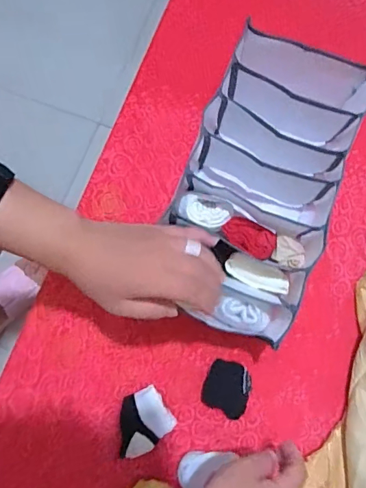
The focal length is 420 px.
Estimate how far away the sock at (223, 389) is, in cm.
53.6
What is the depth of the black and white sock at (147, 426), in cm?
51.6
